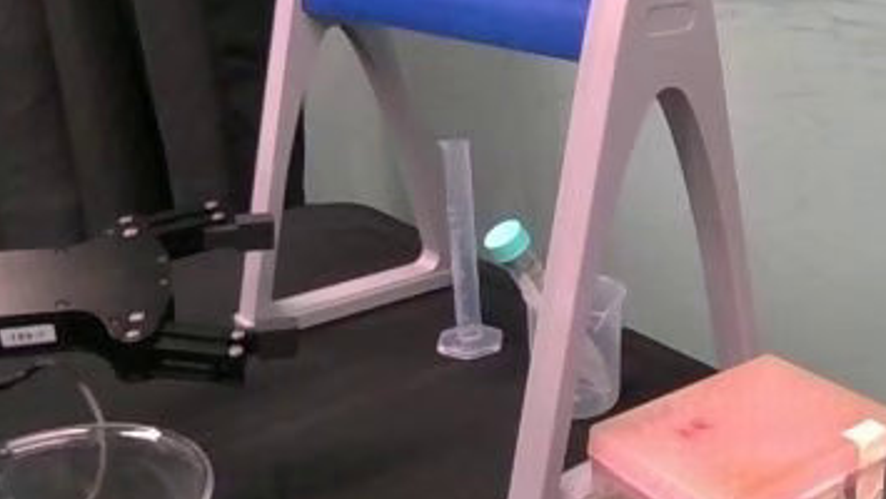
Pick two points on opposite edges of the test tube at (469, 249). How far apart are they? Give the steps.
Physical span: about 12.6 cm
Edges: (469, 155), (469, 358)
Apparent span = 358 - 155 = 203 px
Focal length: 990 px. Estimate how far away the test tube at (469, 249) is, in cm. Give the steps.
Distance from the camera = focal length * physical span / apparent span = 990 * 12.6 / 203 = 61.4 cm
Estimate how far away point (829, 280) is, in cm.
84.4
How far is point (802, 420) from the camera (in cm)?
43.0
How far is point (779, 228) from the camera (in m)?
0.872
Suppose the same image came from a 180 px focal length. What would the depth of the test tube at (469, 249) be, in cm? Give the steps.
Distance from the camera = focal length * physical span / apparent span = 180 * 12.6 / 203 = 11.2 cm
